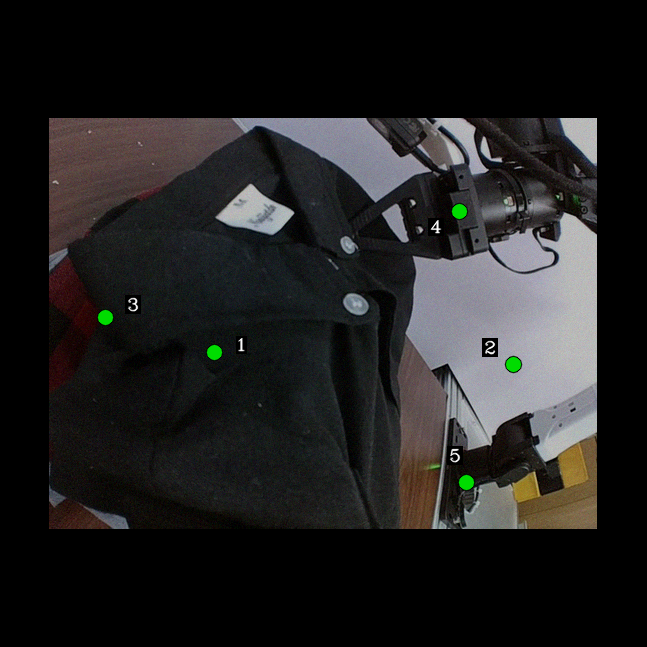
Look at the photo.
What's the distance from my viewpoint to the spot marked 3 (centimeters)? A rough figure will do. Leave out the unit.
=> 7
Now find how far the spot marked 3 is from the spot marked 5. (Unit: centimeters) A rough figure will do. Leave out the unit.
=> 47
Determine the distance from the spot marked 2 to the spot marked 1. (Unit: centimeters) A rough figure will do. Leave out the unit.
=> 59
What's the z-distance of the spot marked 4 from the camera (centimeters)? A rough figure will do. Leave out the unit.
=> 17
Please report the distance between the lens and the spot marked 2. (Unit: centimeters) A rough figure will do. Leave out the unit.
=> 51
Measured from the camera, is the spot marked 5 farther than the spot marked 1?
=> yes
